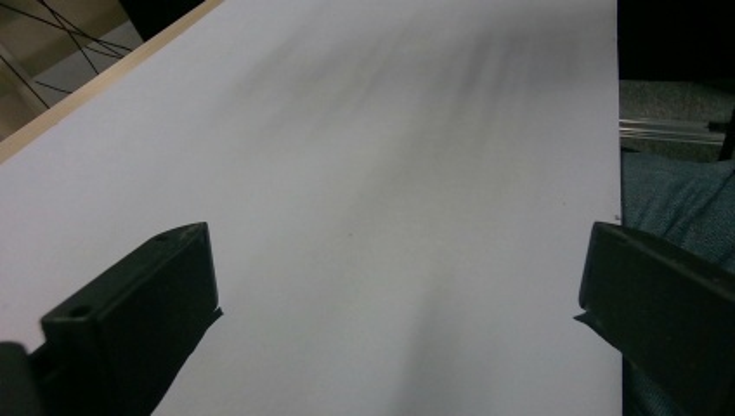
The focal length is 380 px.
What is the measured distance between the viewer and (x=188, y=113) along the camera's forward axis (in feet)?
1.201

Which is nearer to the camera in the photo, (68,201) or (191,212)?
(191,212)

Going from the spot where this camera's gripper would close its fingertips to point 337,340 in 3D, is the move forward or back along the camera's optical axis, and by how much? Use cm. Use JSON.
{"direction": "forward", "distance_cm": 7.9}

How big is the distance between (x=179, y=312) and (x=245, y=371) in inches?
5.17

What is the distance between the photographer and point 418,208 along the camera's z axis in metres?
0.243

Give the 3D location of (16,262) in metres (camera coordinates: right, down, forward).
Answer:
(-0.245, 0.038, 0.261)

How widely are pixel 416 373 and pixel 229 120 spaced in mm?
277

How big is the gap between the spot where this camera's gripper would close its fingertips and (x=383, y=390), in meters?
0.097

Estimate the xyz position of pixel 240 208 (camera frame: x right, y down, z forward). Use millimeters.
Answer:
(-90, 0, 266)

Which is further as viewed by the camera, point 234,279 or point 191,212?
point 191,212

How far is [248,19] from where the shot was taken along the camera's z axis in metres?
0.513

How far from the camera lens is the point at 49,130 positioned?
1.247ft

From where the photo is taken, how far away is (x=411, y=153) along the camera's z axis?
0.920 ft

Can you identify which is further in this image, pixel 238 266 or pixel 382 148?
pixel 382 148

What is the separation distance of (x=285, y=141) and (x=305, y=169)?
0.044 metres

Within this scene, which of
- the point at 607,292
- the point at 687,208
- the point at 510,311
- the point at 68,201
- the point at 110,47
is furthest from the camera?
the point at 110,47

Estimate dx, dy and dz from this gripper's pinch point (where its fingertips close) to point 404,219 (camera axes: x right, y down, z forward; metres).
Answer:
(0.014, -0.001, 0.126)

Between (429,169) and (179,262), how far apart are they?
21.2cm

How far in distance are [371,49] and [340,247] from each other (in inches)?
10.18

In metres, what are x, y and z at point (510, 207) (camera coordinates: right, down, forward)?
(0.088, -0.001, 0.233)

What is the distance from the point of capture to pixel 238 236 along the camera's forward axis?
0.249 metres

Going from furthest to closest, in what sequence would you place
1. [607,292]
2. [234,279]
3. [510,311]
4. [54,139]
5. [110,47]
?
[110,47] → [54,139] → [234,279] → [510,311] → [607,292]

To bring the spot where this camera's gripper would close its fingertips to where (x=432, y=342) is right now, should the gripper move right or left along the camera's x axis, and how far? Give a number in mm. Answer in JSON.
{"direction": "right", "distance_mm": 22}

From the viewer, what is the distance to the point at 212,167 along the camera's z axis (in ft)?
0.996

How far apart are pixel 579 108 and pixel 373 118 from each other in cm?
15.9

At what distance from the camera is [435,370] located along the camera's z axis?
0.176m

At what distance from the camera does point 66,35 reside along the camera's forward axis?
1267 millimetres
